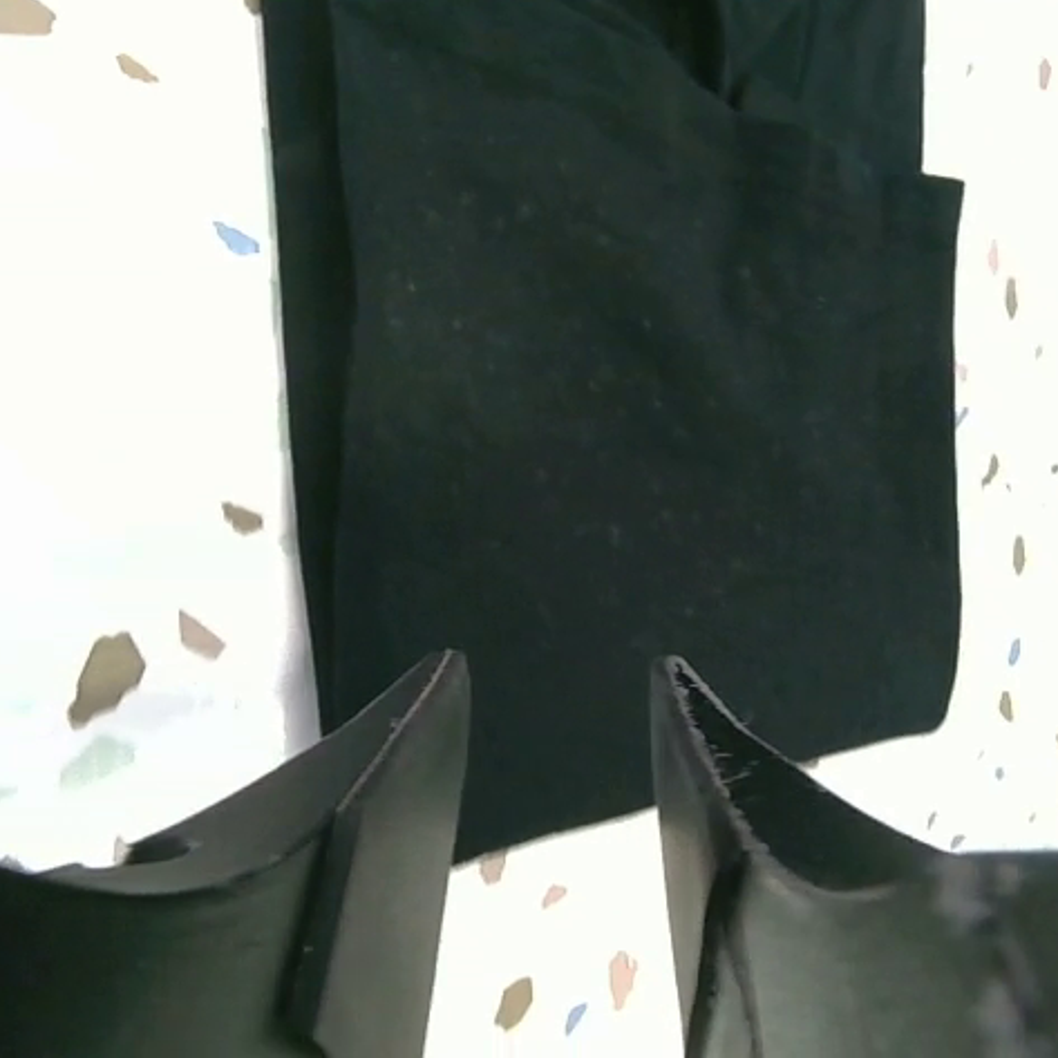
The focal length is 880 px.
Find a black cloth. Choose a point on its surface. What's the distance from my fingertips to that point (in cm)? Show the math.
Where the fingertips would meet: at (556, 672), depth ≈ 14.8 cm
Black cloth: at (647, 403), depth ≈ 25.9 cm
Forward = object depth − fingertip depth = 25.9 − 14.8 = 11.1 cm
Right of the fingertips ≈ 2.1 cm
Down from the fingertips ≈ -6.1 cm
Total distance = √(forward² + right² + down²) = √(11.1² + 2.1² + (-6.1)²) = 12.8 cm
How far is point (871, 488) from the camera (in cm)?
32.5
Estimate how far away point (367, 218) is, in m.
0.208
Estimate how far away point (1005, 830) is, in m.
0.411
